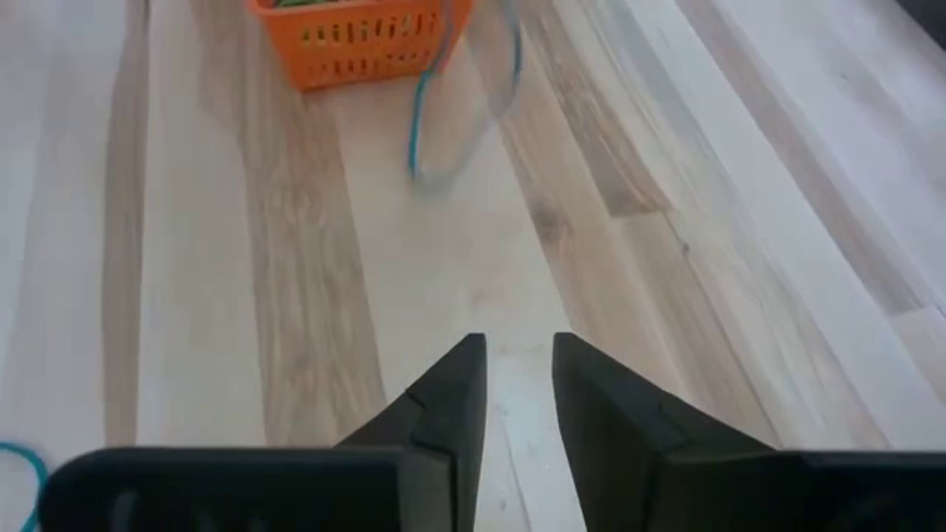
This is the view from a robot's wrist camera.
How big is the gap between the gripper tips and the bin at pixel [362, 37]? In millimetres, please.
198
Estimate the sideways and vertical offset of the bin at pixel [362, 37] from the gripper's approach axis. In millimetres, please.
left 67, up 80
